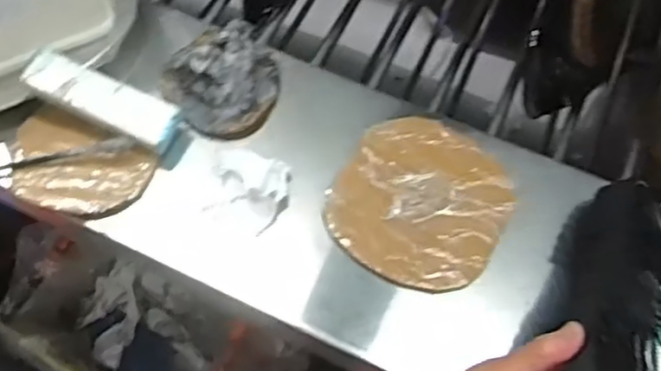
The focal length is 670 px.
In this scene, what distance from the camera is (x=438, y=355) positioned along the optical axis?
0.926 meters

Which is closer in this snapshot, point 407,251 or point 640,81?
point 407,251

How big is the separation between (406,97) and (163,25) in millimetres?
399

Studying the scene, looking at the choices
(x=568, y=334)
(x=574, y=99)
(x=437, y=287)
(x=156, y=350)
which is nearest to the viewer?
(x=568, y=334)

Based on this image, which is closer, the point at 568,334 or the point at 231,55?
the point at 568,334

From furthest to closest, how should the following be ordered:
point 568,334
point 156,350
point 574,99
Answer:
point 156,350, point 574,99, point 568,334

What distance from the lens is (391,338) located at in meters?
0.948

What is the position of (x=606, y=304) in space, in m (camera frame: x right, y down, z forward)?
(0.192, 0.083, 0.481)

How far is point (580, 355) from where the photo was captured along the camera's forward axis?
0.439 metres

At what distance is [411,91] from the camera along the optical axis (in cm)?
97.3

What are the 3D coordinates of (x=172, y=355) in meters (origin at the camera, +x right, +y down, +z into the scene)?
(-0.216, 0.233, 0.919)

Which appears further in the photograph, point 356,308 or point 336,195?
point 356,308

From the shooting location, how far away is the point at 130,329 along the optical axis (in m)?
0.935

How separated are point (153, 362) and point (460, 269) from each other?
1.670 ft

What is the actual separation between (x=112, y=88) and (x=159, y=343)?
45.8cm

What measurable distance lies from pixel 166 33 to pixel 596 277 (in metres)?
0.476

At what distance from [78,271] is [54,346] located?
0.110 meters

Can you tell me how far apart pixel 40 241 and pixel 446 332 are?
0.562 metres

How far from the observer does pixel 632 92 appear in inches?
41.42

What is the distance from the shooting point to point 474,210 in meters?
0.577

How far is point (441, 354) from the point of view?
3.028ft

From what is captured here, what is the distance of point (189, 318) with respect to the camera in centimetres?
96.1

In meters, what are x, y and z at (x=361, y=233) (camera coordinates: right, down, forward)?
(0.026, 0.041, 0.572)
